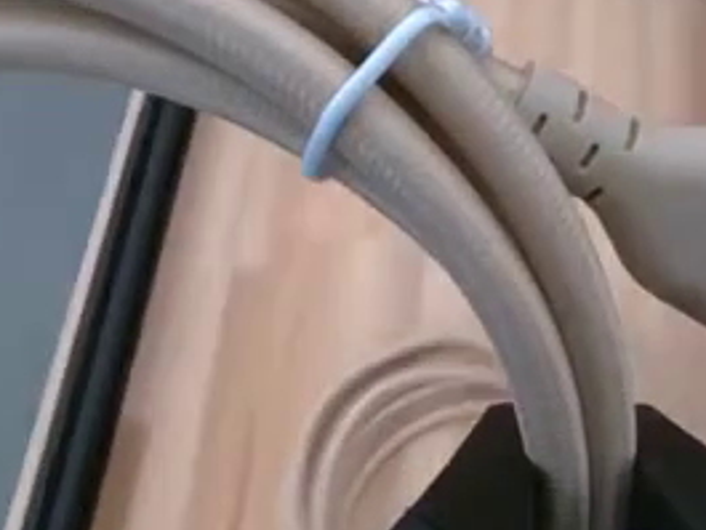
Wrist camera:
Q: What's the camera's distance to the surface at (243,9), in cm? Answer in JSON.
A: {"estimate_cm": 7.8}
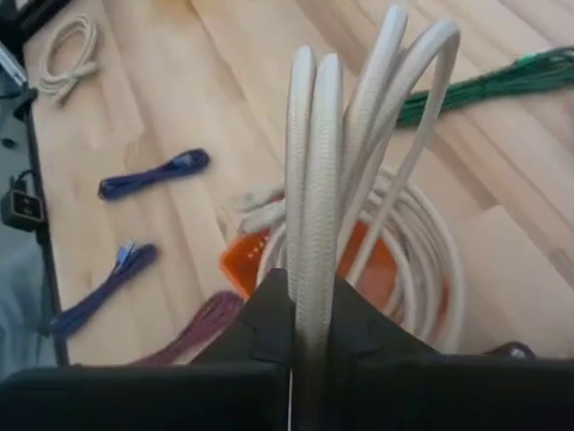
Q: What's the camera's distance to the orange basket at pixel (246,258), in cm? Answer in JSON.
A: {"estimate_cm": 32.9}
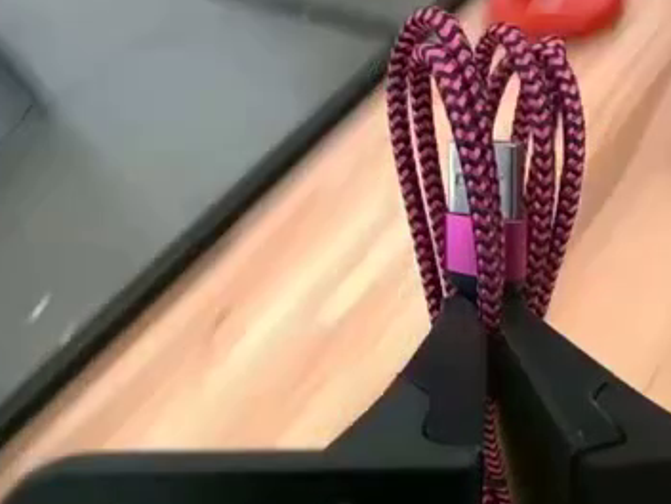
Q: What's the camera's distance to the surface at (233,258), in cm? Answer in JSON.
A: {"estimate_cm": 54.6}
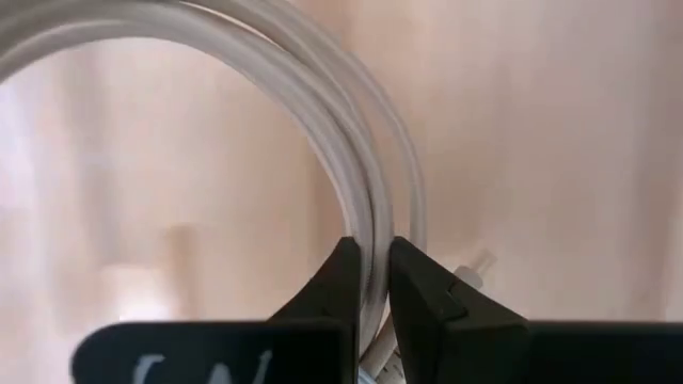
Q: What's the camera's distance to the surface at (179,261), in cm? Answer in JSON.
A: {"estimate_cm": 18.6}
